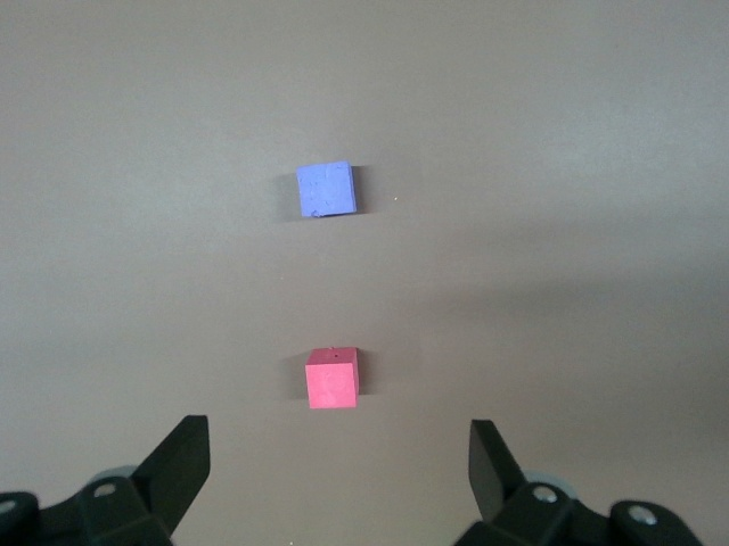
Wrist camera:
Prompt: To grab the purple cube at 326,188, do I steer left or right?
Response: left

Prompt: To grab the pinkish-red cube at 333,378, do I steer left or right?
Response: left

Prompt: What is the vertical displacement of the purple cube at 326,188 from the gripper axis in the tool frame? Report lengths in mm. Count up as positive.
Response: +135

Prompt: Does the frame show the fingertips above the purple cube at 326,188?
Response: no

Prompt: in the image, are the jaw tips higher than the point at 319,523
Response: yes

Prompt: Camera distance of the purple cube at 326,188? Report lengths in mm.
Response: 514

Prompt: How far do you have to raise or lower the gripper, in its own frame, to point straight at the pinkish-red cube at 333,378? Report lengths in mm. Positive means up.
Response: -97

